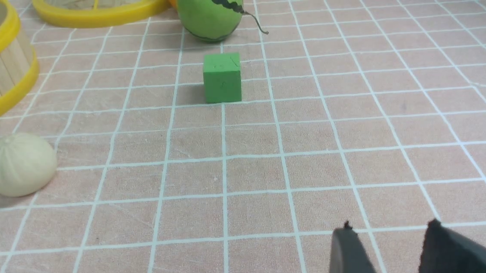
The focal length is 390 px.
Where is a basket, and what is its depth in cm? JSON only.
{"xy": [66, 13], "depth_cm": 51.6}
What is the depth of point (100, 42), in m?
0.484
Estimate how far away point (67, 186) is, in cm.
31.1
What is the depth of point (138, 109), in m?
0.379
